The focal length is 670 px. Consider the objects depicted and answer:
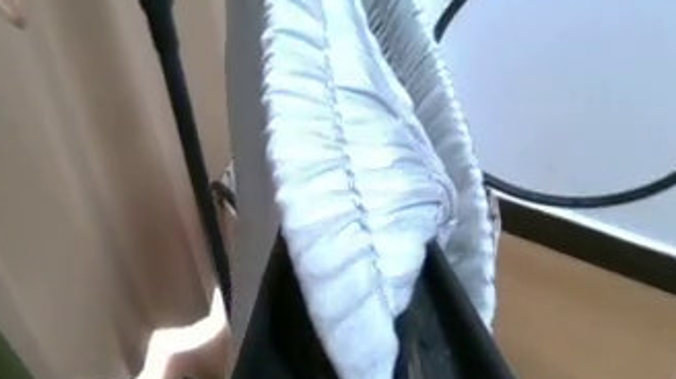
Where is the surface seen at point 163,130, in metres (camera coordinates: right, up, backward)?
(-0.256, 0.086, -0.985)

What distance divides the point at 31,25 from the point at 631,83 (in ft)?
3.23

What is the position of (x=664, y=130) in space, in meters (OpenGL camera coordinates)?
(0.581, 0.103, -1.241)

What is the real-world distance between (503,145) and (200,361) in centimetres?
75.7

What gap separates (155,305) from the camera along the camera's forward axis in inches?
42.50

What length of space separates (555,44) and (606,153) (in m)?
0.23

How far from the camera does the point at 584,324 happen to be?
4.470 feet

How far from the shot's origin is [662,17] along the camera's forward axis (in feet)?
3.78

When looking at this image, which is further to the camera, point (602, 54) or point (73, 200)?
point (602, 54)

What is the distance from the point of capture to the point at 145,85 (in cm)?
92.8

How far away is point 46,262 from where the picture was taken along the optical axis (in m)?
0.88

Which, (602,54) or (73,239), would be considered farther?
(602,54)

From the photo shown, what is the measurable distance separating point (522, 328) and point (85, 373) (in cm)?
84.2

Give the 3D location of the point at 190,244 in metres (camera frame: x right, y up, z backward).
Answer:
(-0.246, -0.091, -1.104)

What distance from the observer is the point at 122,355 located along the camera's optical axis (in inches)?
41.19

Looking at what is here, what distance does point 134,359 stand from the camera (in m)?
1.07

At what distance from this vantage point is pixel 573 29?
124.3 centimetres

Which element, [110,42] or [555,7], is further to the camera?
[555,7]

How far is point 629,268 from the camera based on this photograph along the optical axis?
1447mm

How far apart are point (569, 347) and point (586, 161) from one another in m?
0.36

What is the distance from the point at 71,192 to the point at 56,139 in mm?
78
